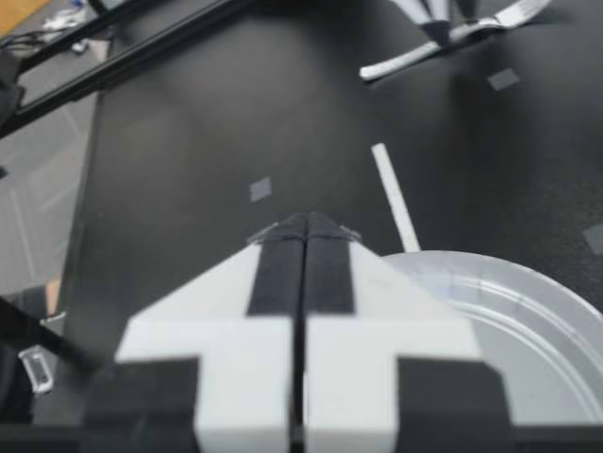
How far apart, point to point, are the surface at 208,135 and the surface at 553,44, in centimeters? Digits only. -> 32.6
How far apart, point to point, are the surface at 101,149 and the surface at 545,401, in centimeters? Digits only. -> 55.7
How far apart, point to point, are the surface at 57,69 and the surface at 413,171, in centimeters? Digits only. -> 69.6
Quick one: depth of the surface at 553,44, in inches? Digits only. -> 18.5
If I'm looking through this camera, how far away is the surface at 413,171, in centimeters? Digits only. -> 45.1
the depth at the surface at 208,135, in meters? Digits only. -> 0.612
